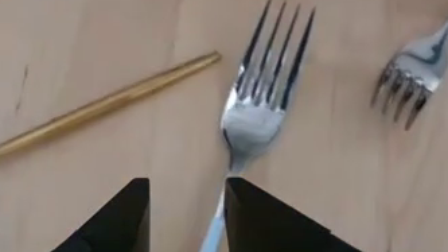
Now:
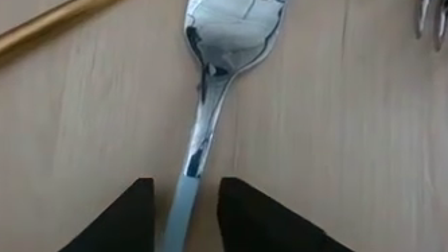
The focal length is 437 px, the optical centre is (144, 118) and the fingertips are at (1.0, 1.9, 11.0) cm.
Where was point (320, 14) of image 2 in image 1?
[318, 90]
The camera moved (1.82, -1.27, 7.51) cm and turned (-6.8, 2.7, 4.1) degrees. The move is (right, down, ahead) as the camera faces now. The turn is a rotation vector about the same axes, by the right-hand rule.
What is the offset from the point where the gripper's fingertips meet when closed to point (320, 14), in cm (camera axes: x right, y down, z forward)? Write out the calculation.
In image 1: (318, 90)
Lens distortion: small
With the camera's turn undone = (318, 90) rotated by (6.8, -2.7, -4.1) degrees = (293, 27)
Shift in x = 293 - 320 = -27 px
Pixels from centre = 293 - 144 = 149 px
Depth = (focal length * move right - pixels from centre * move ahead) / shift = (437 * 1.82 - 149 * 7.51) / (-27) = (795.34 - 1118.99) / (-27) = -323.65 / (-27) = 12.0 cm
Right of the camera = (x - centre x) * depth / focal length = (320 - 144) * 12.0 / 437 = 4.8 cm
Down from the camera = (y - centre y) * depth / focal length = (14 - 118) * 12.0 / 437 = -2.9 cm
From the fingertips = (right, down, depth) - fingertips = (4.8, -2.9, 12.0) - (1.0, 1.9, 11.0) = (3.8, -4.8, 1.0) cm
Between the fingers? no
